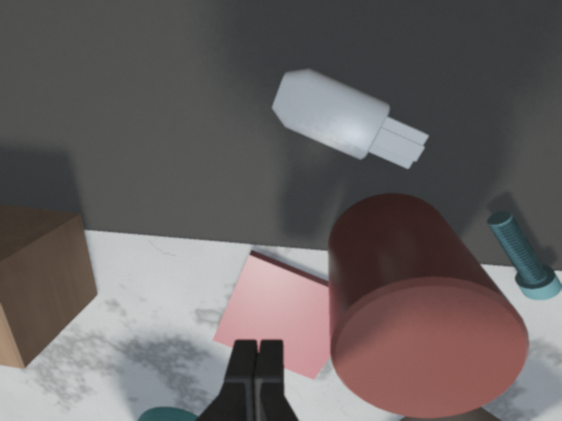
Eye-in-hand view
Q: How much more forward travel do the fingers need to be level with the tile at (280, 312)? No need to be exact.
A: about 0.04 m
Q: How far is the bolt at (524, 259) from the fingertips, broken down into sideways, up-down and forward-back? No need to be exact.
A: right: 0.09 m; up: 0.03 m; forward: 0.02 m
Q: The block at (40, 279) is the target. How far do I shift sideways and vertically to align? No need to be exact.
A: left: 0.08 m; up: 0.02 m
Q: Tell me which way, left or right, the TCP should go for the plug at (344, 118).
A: right
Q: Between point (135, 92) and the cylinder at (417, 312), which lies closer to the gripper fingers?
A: the cylinder at (417, 312)
